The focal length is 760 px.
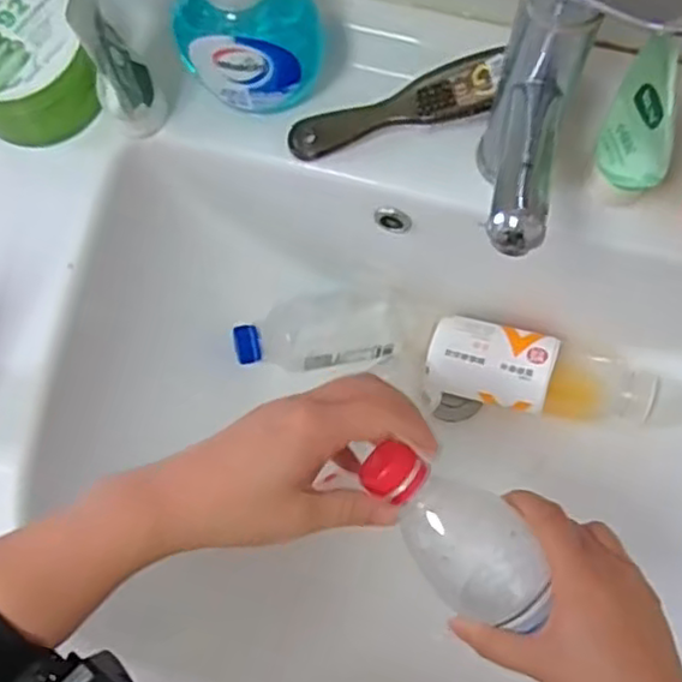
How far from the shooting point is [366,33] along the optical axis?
563mm

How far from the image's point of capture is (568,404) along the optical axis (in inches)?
25.82

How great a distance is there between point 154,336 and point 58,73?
0.629 feet

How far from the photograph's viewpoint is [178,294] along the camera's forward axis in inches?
24.16

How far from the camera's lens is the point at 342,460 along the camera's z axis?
1.333 feet

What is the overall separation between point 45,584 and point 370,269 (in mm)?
417

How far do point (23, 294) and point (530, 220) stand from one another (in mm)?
347

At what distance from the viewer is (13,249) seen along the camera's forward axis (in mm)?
540

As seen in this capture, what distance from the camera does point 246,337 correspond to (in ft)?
2.09

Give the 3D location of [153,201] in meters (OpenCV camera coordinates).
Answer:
(-0.137, -0.100, 0.583)

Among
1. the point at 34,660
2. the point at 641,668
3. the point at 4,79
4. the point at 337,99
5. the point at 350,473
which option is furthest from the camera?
the point at 337,99

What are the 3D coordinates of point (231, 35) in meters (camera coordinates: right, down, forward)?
(-0.066, -0.183, 0.496)

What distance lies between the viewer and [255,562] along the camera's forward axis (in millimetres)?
541

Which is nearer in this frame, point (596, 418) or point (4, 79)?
point (4, 79)

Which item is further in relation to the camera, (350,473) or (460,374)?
(460,374)

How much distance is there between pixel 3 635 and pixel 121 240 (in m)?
0.34

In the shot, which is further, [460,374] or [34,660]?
[460,374]

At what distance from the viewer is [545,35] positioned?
0.41 metres

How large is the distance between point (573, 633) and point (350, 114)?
1.194ft

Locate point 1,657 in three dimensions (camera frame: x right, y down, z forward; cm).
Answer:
(-13.6, 12.7, 30.0)

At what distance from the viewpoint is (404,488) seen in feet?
1.23

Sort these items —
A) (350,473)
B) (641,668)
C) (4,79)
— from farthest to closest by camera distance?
(4,79), (350,473), (641,668)

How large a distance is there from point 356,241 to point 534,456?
9.38 inches
